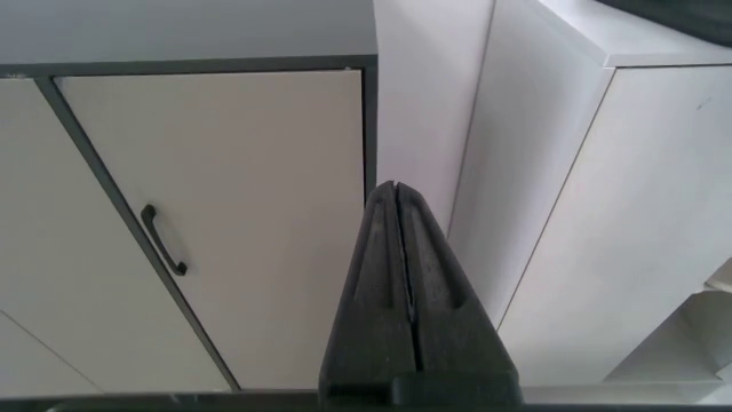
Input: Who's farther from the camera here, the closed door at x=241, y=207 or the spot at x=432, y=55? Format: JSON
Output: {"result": "spot at x=432, y=55"}
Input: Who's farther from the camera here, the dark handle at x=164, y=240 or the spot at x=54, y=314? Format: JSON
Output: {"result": "spot at x=54, y=314"}
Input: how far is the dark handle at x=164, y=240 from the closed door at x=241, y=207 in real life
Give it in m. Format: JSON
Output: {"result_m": 0.115}
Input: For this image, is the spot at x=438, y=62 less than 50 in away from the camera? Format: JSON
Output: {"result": true}
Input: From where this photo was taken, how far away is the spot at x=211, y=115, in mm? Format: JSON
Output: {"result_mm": 335}
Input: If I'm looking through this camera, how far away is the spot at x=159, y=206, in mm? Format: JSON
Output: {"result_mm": 406}
